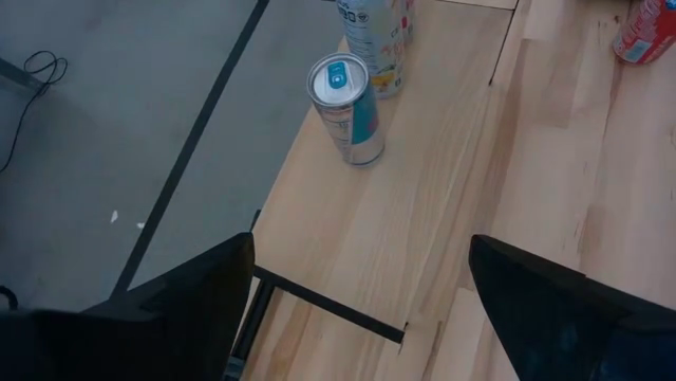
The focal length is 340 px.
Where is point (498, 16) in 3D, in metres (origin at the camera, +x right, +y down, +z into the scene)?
(0.193, -0.217, 0.415)

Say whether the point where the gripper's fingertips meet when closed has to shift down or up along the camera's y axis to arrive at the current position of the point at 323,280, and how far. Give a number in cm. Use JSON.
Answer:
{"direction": "down", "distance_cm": 7.2}

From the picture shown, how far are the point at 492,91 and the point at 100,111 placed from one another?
2138 millimetres

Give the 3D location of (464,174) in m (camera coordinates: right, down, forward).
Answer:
(0.185, -0.030, 0.512)

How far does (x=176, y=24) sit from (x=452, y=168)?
2210 mm

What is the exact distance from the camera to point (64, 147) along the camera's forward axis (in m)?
1.898

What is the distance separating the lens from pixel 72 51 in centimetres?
214.4

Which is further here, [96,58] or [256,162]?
[96,58]

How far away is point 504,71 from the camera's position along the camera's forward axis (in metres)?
0.550

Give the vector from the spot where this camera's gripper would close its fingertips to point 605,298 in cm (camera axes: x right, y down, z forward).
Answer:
(4.1, 0.1, -4.4)

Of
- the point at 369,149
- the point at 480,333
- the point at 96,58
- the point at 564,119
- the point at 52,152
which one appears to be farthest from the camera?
the point at 96,58

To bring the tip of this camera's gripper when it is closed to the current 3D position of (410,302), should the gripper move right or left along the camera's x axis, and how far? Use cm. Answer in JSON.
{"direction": "right", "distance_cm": 5.8}

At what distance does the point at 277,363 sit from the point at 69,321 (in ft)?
1.644

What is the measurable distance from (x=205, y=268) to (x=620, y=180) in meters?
0.566

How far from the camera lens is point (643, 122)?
478 millimetres

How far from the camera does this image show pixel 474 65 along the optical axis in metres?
0.401

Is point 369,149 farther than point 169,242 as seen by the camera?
No

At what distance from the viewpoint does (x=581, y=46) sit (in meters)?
0.534

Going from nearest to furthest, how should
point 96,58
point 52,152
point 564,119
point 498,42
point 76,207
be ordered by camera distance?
1. point 498,42
2. point 564,119
3. point 76,207
4. point 52,152
5. point 96,58

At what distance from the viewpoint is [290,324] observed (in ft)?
1.632

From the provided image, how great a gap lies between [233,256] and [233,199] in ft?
5.030

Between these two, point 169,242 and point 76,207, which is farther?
point 76,207

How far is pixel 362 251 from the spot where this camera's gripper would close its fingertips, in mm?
254

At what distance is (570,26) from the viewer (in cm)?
54.7

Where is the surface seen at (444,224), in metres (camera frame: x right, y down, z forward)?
(0.150, 0.044, 0.495)

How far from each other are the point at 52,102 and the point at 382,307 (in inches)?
100.26

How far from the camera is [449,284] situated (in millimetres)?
468
